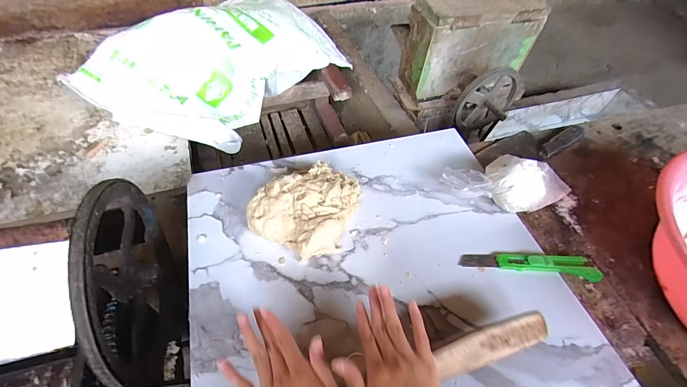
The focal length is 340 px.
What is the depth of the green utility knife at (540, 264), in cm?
47.5
